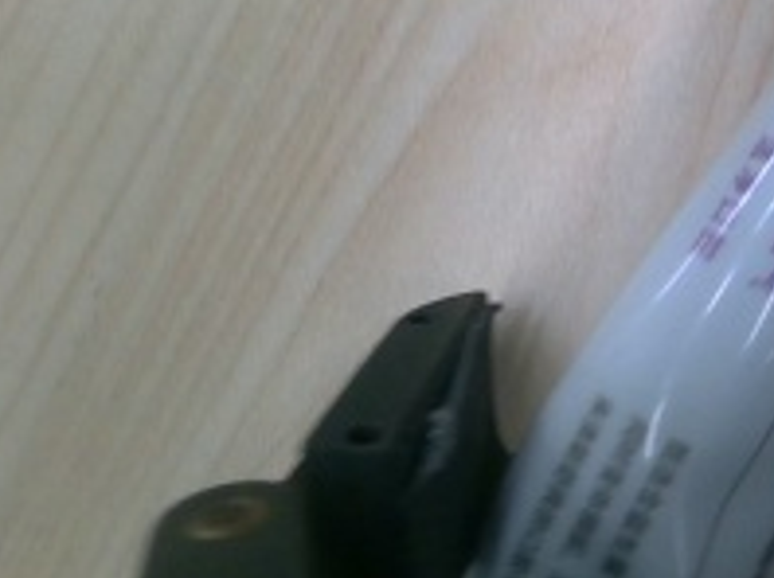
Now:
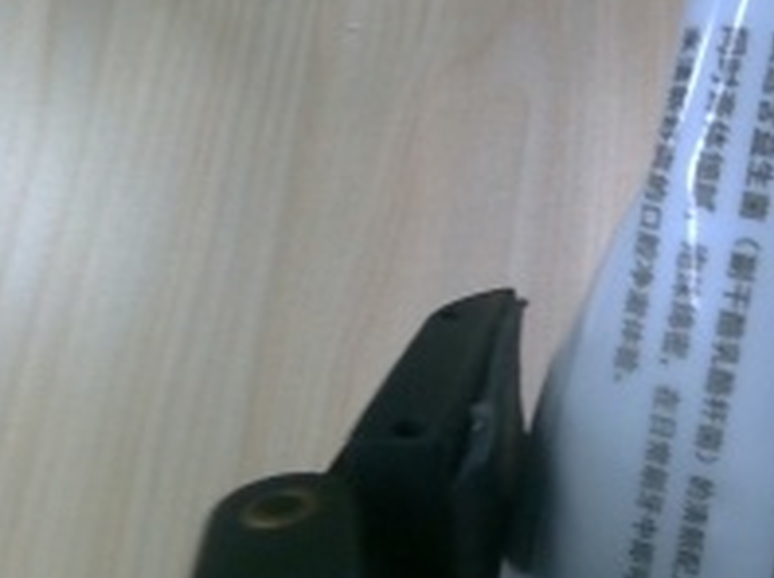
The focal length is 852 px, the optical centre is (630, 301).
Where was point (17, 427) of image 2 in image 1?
out of view
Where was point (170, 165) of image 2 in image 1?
out of view
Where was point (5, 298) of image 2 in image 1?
out of view
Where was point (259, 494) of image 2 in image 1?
on the gripper
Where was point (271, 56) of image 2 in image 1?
out of view
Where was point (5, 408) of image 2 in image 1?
out of view
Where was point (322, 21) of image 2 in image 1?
out of view
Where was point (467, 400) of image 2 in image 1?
on the gripper
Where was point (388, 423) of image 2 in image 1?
on the gripper
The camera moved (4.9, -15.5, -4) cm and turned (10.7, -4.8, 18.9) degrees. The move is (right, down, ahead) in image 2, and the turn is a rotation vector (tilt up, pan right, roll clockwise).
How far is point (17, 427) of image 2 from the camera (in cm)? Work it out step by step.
In image 1: out of view, so can't triangulate
Estimated depth ≈ 20.7 cm
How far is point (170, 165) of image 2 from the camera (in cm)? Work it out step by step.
In image 1: out of view, so can't triangulate
Estimated depth ≈ 21.6 cm
